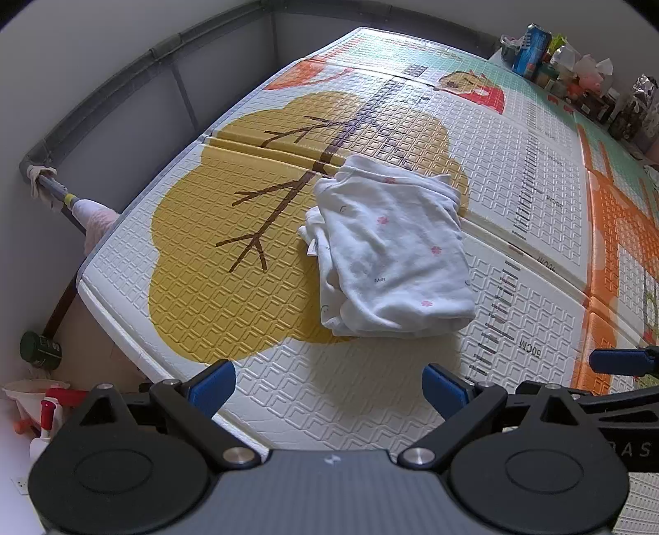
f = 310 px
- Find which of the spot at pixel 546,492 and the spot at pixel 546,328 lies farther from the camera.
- the spot at pixel 546,328
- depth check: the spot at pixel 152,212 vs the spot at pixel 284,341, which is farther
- the spot at pixel 152,212
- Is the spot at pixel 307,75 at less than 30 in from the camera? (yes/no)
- yes
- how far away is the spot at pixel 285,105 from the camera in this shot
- around 16.9 in
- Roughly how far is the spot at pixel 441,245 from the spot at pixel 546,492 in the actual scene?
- around 8.8 in
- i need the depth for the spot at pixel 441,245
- around 9.5 in
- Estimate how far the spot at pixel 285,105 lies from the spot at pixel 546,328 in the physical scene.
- around 18.9 in
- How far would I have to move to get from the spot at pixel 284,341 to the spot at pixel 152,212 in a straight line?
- around 10.4 in
